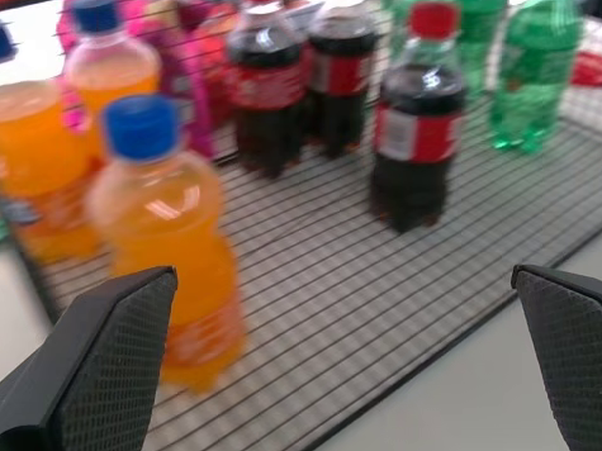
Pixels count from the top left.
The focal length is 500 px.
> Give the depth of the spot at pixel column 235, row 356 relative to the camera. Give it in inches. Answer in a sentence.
From the lens, the spot at pixel column 235, row 356 is about 11.2 inches away.
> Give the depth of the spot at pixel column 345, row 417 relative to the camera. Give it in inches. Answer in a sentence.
The distance between the lens and the spot at pixel column 345, row 417 is 10.5 inches.
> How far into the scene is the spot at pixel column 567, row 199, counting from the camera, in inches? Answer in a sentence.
Looking through the camera, the spot at pixel column 567, row 199 is about 16.3 inches away.
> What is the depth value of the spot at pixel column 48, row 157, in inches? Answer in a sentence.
The distance from the camera to the spot at pixel column 48, row 157 is 12.2 inches.
